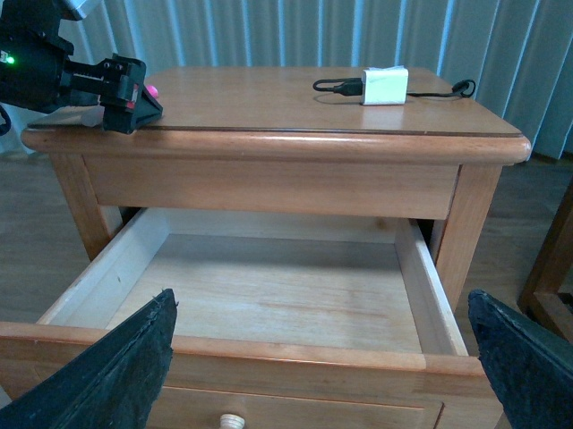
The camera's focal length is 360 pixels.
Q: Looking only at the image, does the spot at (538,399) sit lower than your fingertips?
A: yes
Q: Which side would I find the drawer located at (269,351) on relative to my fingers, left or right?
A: left
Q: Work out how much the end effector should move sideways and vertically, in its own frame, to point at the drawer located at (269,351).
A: 2.0 centimetres left; 12.3 centimetres down
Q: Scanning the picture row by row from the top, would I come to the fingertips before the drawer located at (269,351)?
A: yes
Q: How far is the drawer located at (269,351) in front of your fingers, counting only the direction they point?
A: 8.3 centimetres
